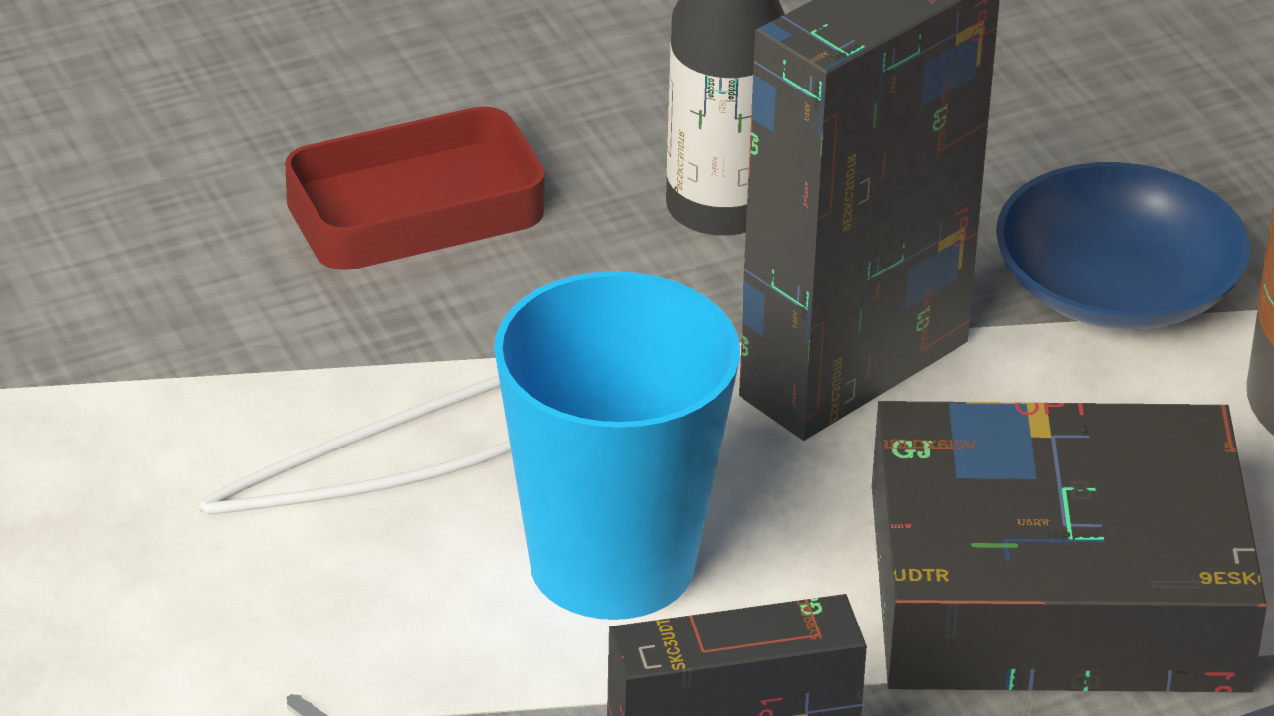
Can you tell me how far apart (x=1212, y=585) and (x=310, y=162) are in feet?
1.483

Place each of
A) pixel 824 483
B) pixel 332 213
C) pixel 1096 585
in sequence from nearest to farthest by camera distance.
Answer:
pixel 1096 585, pixel 824 483, pixel 332 213

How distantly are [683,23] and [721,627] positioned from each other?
33.5 centimetres

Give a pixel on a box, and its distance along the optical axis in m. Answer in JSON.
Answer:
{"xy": [1064, 548], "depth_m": 1.482}

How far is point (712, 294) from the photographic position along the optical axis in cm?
166.6

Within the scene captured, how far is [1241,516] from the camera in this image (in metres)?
1.497

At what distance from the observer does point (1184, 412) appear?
60.75 inches

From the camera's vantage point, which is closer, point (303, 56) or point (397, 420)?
point (397, 420)

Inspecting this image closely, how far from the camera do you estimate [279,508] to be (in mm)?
1557

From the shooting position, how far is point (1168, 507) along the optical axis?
1.500m

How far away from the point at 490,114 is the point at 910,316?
22.9 cm

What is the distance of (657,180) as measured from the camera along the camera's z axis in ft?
5.661

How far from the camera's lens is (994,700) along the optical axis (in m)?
1.485

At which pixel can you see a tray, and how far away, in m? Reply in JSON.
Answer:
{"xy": [414, 188], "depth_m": 1.713}

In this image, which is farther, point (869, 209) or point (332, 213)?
point (332, 213)

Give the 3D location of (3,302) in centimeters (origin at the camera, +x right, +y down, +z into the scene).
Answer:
(-25.8, -2.2, 165.2)

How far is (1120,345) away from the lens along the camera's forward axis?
5.396 ft

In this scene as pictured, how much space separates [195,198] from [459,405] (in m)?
0.176

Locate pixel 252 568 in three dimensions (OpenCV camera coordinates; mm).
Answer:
(-145, 79, 1531)
